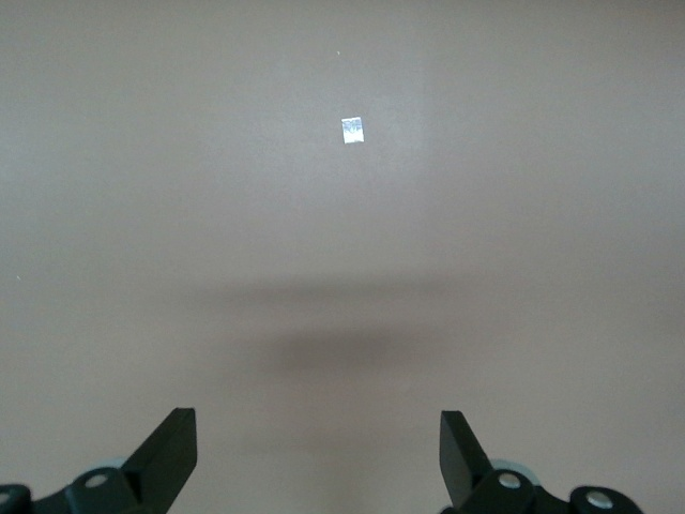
Prompt: Depth to the spot at [561, 417], please.
A: 11.8 inches
B: 23.0 inches
Response: B

Prompt: What's the straight distance from the spot at [542, 362] over to the spot at [265, 300]?
A: 15.3 inches
B: 10.3 inches
C: 7.0 inches
Response: A

Prompt: Estimate how far the spot at [487, 93] lies from the spot at [561, 417] in the physical scene.
A: 65.8 inches
B: 34.3 inches
C: 9.3 inches
D: 17.8 inches
Response: D

Prompt: Give the 3D distance separating the spot at [516, 304] and the spot at [528, 50].
A: 12.5 inches
B: 6.0 inches
C: 2.9 inches
Response: A

Prompt: How far does the spot at [542, 362] lie from the point of view of this shot?
A: 22.4 inches
B: 36.4 inches
Response: A

Prompt: distance from camera to the spot at [265, 300]?
A: 21.7 inches
B: 11.3 inches
C: 79.7 inches
D: 41.6 inches
Response: A

Prompt: What is the depth value of the spot at [528, 50]?
A: 30.3 inches
B: 19.6 inches
C: 72.0 inches
D: 46.7 inches
Response: B

